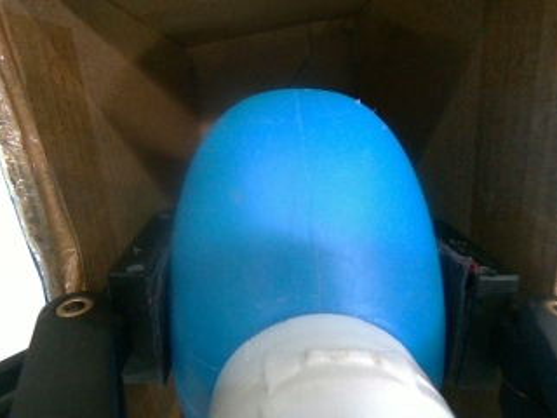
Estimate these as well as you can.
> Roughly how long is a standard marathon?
A standard marathon is about 42.2 kilometres long.
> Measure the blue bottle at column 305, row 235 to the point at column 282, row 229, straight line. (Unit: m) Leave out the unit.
0.004
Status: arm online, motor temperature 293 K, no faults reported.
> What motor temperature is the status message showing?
293 K
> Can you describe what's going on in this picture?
A blue plastic bottle with a white top sits between the two jaws of a gripper. Around and beyond it are the brown walls of what looks like a cardboard box, with a bright patch at the left edge.
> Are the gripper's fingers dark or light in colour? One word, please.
Dark
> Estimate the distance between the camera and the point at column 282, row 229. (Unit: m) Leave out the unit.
0.071
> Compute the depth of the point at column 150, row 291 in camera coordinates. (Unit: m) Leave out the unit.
0.070
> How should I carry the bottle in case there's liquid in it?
Upright, held gently by its sides.
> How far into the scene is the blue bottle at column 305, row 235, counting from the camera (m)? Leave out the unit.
0.071
